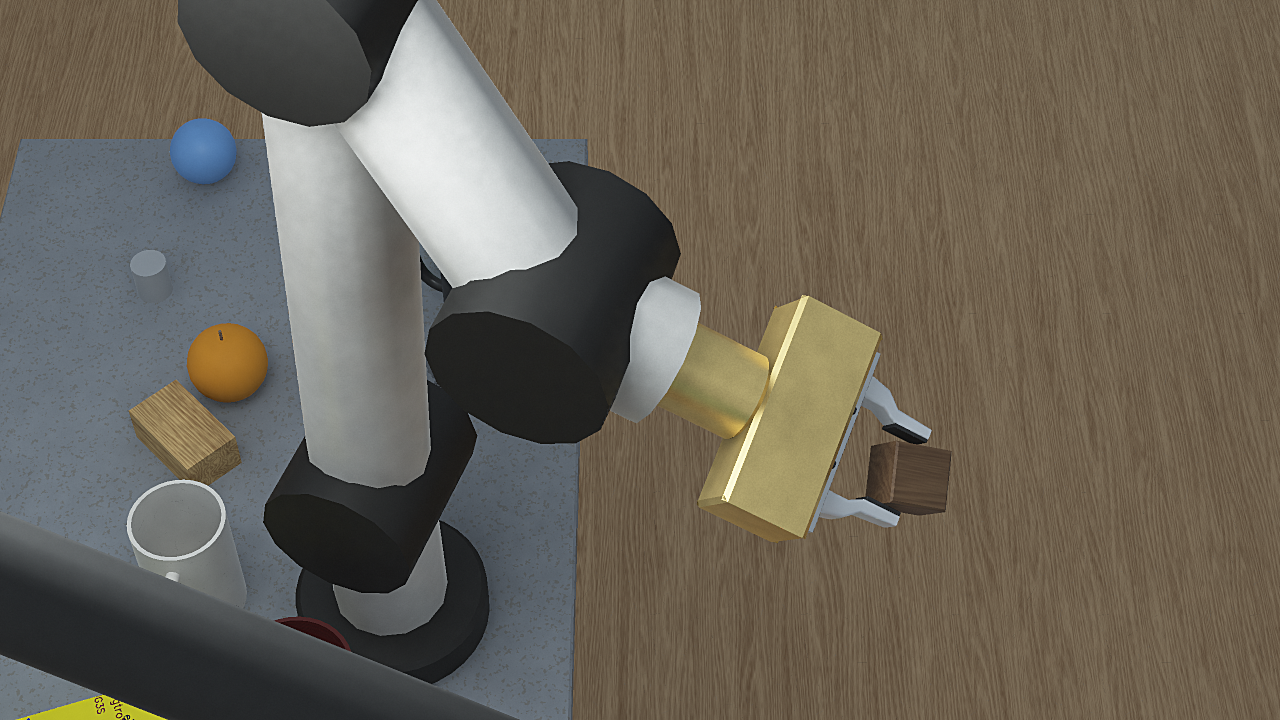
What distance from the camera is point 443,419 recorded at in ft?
4.775

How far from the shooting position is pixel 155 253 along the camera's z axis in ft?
5.848

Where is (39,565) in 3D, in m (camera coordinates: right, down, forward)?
(-0.235, 0.080, 0.843)

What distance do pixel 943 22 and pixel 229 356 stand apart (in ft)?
5.735

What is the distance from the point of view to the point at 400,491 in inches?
55.71

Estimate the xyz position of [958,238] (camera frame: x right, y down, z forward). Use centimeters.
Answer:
(43.0, -16.4, 290.6)

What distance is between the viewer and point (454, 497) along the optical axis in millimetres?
1667

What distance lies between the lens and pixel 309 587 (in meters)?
1.575

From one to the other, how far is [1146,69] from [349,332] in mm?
2083

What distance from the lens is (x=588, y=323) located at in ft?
3.722

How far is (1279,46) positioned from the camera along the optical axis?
313.9 cm

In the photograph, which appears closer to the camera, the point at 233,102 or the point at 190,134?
the point at 190,134

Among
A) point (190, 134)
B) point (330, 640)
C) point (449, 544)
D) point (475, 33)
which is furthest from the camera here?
point (475, 33)

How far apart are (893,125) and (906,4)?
0.256 meters

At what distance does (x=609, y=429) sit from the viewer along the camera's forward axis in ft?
8.882

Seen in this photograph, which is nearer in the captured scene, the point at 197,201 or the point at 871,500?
the point at 871,500

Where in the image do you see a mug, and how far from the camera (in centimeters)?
(184, 531), 159.7 centimeters

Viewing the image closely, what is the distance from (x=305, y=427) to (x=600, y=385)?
0.320 meters
